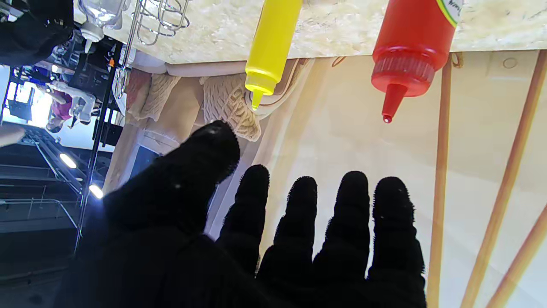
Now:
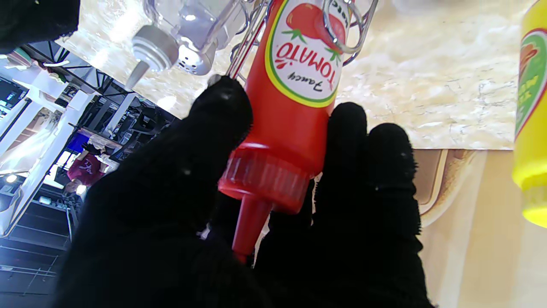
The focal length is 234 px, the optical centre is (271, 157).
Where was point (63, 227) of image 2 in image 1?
[40, 160]
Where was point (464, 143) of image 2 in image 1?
[302, 54]
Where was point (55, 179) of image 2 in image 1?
[12, 113]
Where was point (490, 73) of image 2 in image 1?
hidden
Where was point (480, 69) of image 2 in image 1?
hidden
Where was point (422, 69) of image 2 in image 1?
[249, 12]
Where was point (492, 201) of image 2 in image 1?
[309, 89]
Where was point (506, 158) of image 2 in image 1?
[321, 63]
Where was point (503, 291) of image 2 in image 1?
[301, 134]
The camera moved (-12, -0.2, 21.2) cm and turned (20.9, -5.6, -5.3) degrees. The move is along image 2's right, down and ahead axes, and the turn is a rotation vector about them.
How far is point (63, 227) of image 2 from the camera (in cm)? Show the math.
In image 1: (40, 160)
Lens distortion: small
Corrected for the turn = (40, 160) rotated by (-20.9, 5.6, 5.3) degrees = (67, 225)
Shift in x = 67 − 63 = 4 px, too small to triangulate
Estimated depth ≈ 399.2 cm
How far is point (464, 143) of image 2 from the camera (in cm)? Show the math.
In image 1: (302, 54)
Lens distortion: small
Corrected for the turn = (302, 54) rotated by (-20.9, 5.6, 5.3) degrees = (327, 148)
Shift in x = 327 − 464 = -137 px
Pixels from centre = 327 − 271 = 56 px
Depth = (focal length × move right − pixels from centre × move ahead) ÷ shift = (234 × (-12) − 56 × 21.2) ÷ (-137) = (-2808 − 1187.2) ÷ (-137) = -3995.2 ÷ (-137) = 29.2 cm
